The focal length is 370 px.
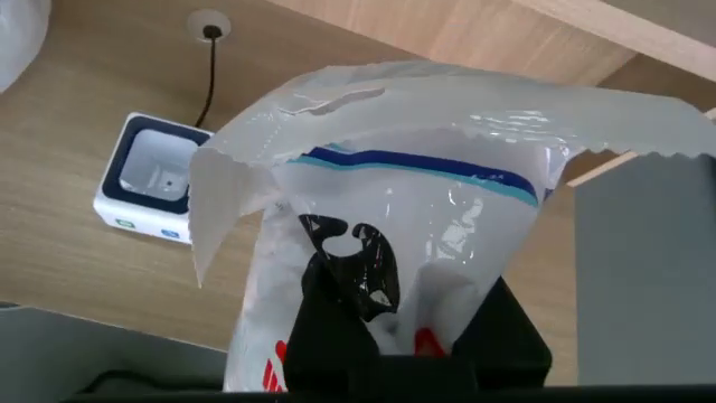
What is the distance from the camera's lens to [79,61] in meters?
0.441

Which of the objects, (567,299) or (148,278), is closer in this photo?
(148,278)

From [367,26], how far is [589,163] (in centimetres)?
37.6

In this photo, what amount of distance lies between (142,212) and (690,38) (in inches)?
17.72

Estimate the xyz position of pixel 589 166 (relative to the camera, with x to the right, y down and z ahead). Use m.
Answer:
(0.335, -0.050, 0.530)

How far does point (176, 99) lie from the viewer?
45.0 centimetres

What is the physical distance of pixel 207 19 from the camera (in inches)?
19.59

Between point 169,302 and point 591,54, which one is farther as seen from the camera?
point 591,54

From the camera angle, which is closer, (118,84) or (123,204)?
(123,204)

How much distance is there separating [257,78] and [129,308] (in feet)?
1.020

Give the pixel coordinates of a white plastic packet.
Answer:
[436,213]

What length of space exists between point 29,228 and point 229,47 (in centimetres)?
31.0

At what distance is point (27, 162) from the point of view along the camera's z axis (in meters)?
0.388

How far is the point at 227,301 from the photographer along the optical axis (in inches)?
15.45

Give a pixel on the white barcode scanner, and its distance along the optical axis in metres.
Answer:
(149,177), 0.358 metres

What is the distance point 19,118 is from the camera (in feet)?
1.320

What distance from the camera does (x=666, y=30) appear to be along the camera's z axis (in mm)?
237

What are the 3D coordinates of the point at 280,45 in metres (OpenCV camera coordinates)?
(-0.108, -0.217, 0.511)

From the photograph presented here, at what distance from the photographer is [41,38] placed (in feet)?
1.353
